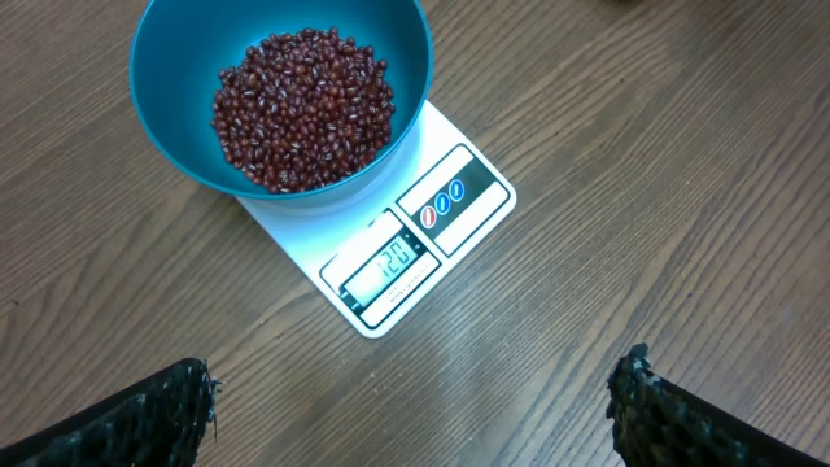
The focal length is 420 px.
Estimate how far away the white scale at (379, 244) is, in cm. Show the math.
Physical span ~ 15.1 cm
Opposite edges: (305, 272), (459, 131)
Apparent span = sqrt((459 - 305)**2 + (272 - 131)**2) = 209 px
Distance = focal length * physical span / apparent span = 420 * 15.1 / 209 = 30.3 cm
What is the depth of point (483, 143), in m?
0.336
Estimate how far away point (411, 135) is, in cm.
31.1
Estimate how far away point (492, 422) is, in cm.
29.2
